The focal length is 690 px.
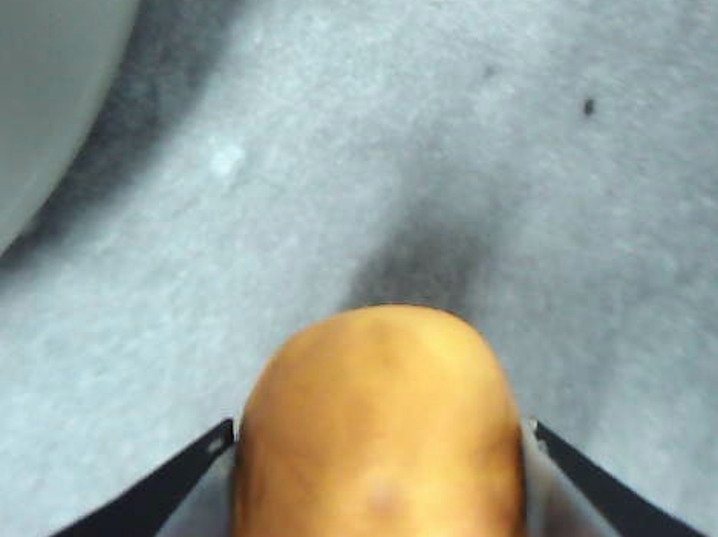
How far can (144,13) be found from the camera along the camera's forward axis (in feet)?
0.585

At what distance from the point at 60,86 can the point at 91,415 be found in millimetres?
88

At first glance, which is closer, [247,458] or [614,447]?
[247,458]

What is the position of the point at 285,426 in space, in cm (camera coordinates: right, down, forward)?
(-1.2, 2.6, 11.3)

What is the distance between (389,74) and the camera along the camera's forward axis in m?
0.170

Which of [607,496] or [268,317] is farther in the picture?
[268,317]

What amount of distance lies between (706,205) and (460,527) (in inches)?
3.95

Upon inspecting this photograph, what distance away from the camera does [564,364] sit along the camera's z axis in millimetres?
164

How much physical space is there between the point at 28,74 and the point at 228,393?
8.5cm

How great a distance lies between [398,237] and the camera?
170 millimetres

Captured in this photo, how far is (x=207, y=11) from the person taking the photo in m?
0.176

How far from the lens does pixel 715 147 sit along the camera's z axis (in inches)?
6.24

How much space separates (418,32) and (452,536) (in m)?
0.117

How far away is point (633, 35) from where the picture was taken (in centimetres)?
16.1

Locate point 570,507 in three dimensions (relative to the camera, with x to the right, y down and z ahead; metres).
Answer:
(0.031, 0.036, 0.100)

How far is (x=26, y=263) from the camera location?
0.184 meters

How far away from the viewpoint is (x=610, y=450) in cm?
16.3

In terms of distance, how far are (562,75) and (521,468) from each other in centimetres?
9.3

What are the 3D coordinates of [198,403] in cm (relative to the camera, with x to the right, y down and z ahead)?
(-4.1, 3.5, 17.8)

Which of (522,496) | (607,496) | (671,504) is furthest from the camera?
(671,504)

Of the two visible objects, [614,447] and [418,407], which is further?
[614,447]

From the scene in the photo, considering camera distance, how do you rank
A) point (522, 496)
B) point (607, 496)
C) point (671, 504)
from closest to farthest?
point (607, 496) < point (522, 496) < point (671, 504)
